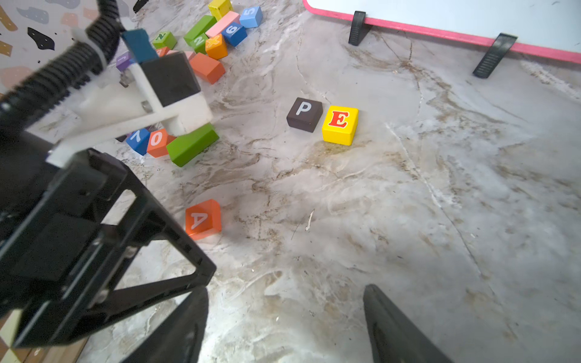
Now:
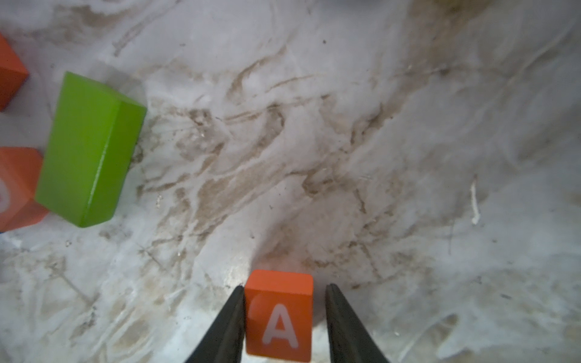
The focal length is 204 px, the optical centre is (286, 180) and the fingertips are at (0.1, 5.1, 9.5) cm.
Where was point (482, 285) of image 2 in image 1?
[298, 261]
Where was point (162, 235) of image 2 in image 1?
[192, 181]
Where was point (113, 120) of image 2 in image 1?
[207, 134]
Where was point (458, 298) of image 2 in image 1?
[286, 263]
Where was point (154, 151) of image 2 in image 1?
[211, 151]
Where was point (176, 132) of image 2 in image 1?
[223, 148]
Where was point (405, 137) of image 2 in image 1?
[295, 184]
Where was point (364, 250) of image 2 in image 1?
[259, 221]
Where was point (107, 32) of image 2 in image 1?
[224, 112]
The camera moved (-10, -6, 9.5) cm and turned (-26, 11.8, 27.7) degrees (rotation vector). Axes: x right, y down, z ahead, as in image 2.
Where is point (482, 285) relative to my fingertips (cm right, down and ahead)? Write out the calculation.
Match in image 1: (298, 261)
Lens distortion: small
With the camera's turn undone = (298, 261) rotated by (26, -11.8, -27.7) degrees = (270, 164)
Disparity in x = 270 - 482 = -212 px
Pixels from centre = 270 - 286 = -16 px
Depth = (focal length · move right - pixels from centre · move ahead) / disparity = (204 · (-10) - (-16) · 9.5) / (-212) = (-2040 - (-152)) / (-212) = -1888 / (-212) = 8.9 cm
Right of the camera ≈ 8.6 cm
Down from the camera ≈ 4.3 cm
Offset = (right, down, depth) - fingertips = (8.6, 4.3, 8.9) - (0.1, 5.1, 9.5) = (8.5, -0.8, -0.6) cm
If I closed now, would that point be between the fingertips? no
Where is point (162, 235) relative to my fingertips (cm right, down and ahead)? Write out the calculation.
Match in image 1: (192, 181)
Lens distortion: small
With the camera's turn undone = (192, 181) rotated by (26, -11.8, -27.7) degrees = (119, 146)
Disparity in y = 146 - 235 = -89 px
Pixels from centre = 146 - 180 = -34 px
Depth = (focal length · move down - pixels from centre · move ahead) / disparity = (204 · (-6) - (-34) · 9.5) / (-89) = (-1224 - (-323)) / (-89) = -901 / (-89) = 10.1 cm
Right of the camera = (x - centre x) · depth / focal length = (162 - 286) · 10.1 / 204 = -6.1 cm
Down from the camera = (y - centre y) · depth / focal length = (235 - 180) · 10.1 / 204 = 2.7 cm
Offset = (right, down, depth) - fingertips = (-6.1, 2.7, 10.1) - (0.1, 5.1, 9.5) = (-6.2, -2.4, 0.6) cm
If I closed now, would that point be between the fingertips? no
